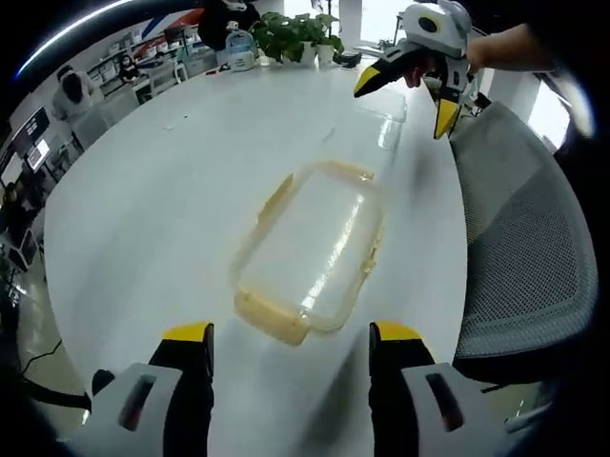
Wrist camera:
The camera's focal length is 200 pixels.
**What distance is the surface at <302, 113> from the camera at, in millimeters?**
Approximately 335 millimetres.

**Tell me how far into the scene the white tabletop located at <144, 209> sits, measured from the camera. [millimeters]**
Approximately 213 millimetres.

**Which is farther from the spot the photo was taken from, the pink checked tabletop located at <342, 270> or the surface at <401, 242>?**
Not in this picture.

